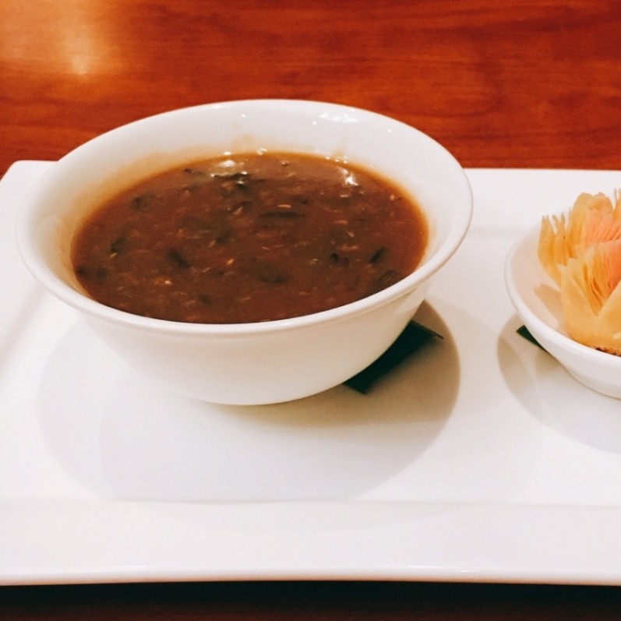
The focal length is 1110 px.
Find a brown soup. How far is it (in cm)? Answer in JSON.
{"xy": [249, 239], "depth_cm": 28.7}
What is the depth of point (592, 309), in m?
0.280
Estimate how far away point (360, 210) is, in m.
0.301
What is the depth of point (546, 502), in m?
0.264
